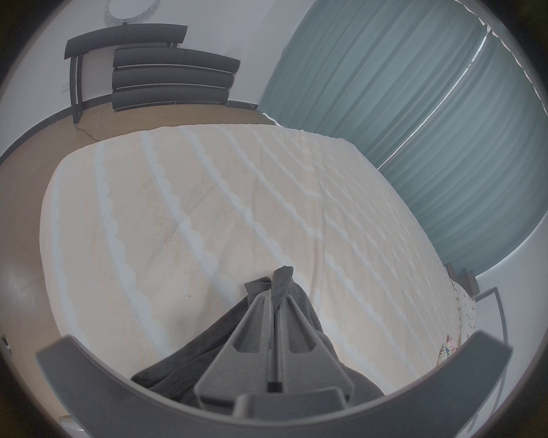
### What is the distance between the camera and the point at 313,109? Measure in meters. Digits only.
1.362

### distance from camera to the point at 253,92? Measure in meters. Digits only.
1.566

### Which is further off, the point at 249,108 or the point at 256,164?
point at 249,108

### How far does the camera sit from the point at 343,218? Measure in meters. Digits only.
0.299

### Could you estimate how far the point at 216,241 is from the camera? Measure in meters. Digits only.
0.158

### Say the depth of the point at 293,242. Measure in meters. Digits only.
0.206

